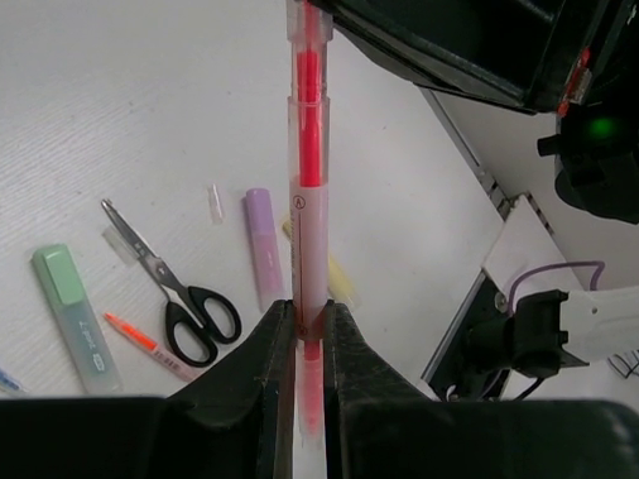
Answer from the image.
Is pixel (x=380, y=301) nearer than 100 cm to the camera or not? yes
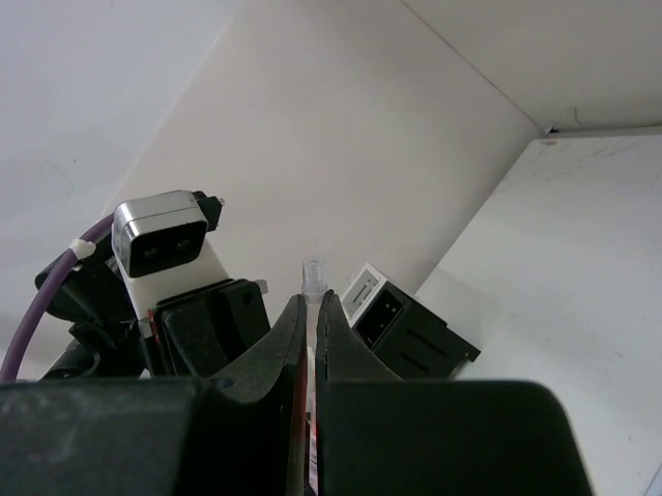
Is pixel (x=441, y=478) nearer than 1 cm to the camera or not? no
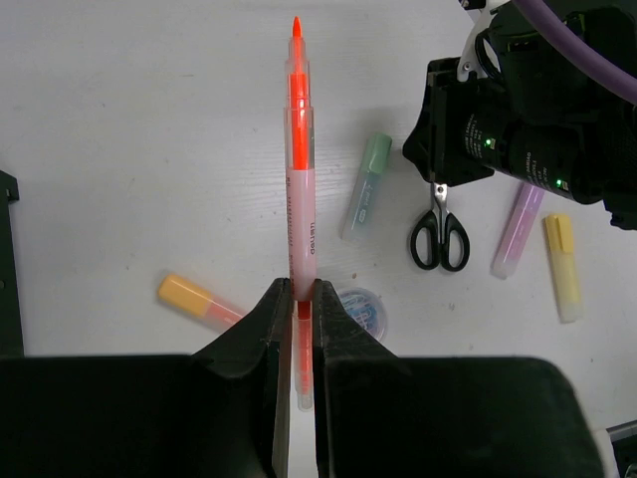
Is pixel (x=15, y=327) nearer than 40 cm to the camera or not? yes
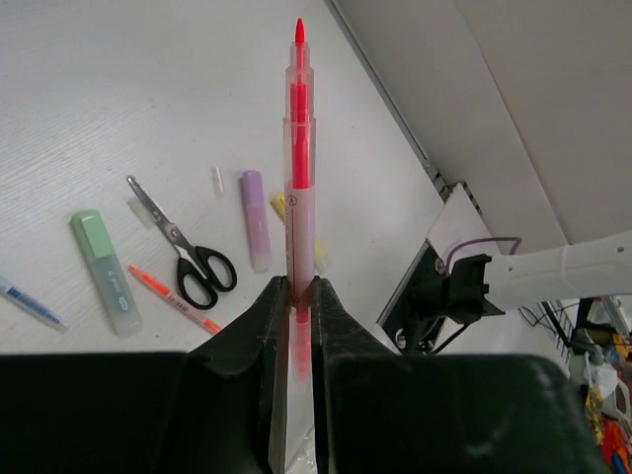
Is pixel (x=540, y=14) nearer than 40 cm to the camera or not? no
